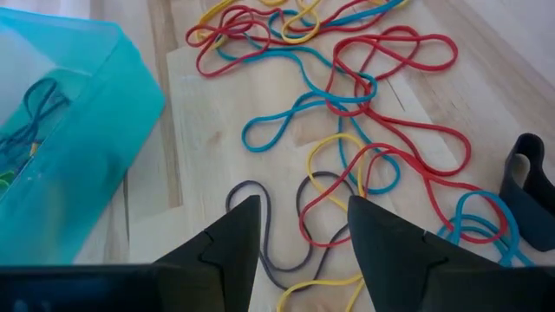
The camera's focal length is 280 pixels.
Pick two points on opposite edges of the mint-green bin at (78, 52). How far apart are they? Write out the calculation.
Physical size: about 16.0 cm
Opposite edges: (82, 20), (82, 245)
Size in the image = 245 - 20 = 225 px
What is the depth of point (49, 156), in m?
0.159
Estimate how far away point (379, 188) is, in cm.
17.1
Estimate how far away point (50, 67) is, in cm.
28.8
